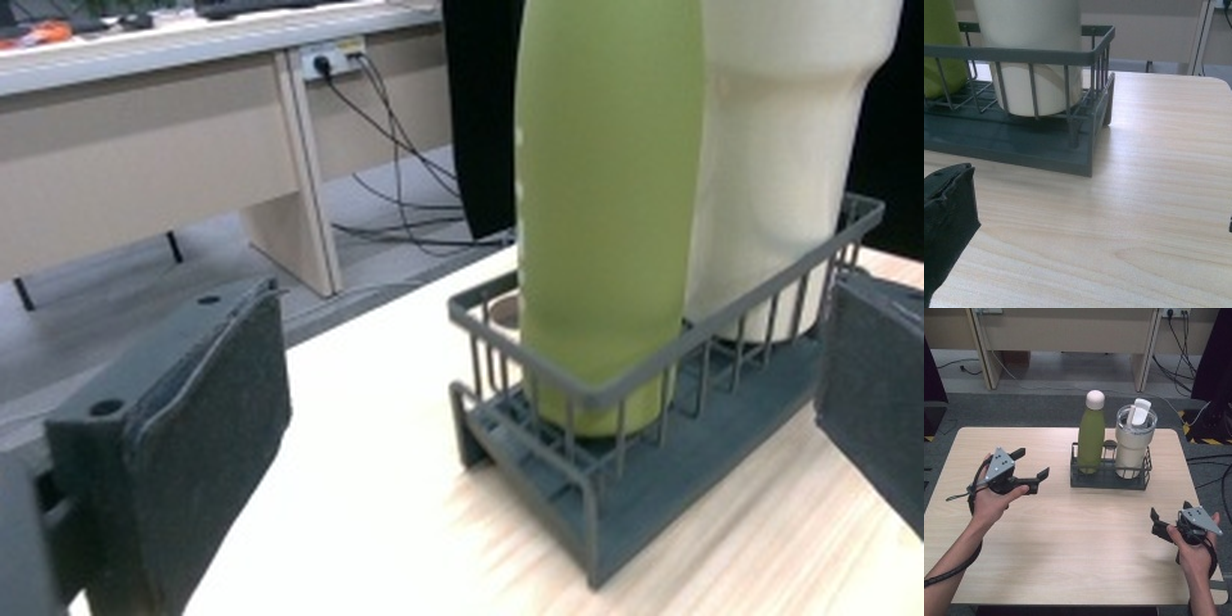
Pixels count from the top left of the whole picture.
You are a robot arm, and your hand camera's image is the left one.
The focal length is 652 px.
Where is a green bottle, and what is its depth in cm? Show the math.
Location: (608, 153)
Opposite edges: (516, 140), (697, 140)
Apparent size = 697 - 516 = 181 px
True size: about 6.5 cm
Distance from the camera = focal length * true size / apparent size = 652 * 6.5 / 181 = 23.4 cm
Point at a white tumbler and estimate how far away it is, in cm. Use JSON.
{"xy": [787, 90], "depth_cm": 27.3}
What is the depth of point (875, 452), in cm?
8.9
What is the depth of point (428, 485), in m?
0.329
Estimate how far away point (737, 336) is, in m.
0.341
